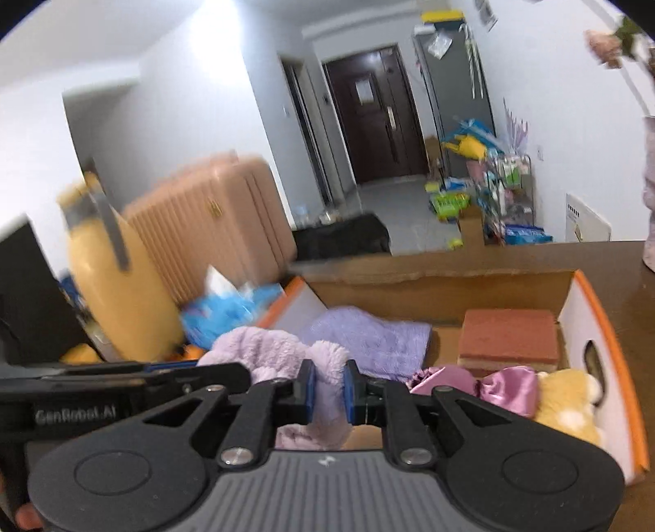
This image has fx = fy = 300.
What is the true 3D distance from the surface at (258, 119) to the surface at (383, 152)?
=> 2.44m
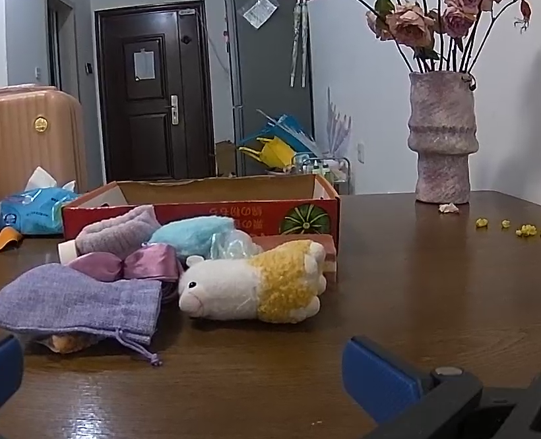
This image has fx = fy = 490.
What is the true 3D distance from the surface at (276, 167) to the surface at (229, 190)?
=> 2.33m
